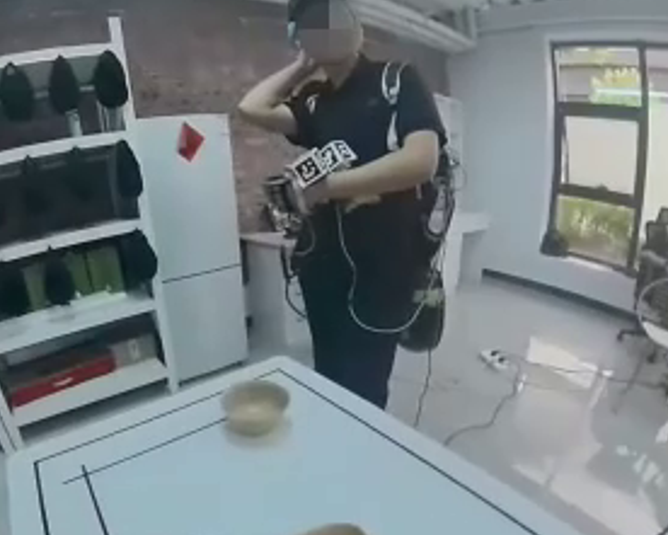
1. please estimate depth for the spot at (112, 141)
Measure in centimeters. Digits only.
145.9
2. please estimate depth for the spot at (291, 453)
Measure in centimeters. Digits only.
49.4
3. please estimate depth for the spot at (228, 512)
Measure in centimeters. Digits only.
37.3
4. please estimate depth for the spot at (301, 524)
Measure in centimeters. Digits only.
37.1
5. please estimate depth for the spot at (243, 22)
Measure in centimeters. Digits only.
253.6
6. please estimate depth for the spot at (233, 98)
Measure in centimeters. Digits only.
255.9
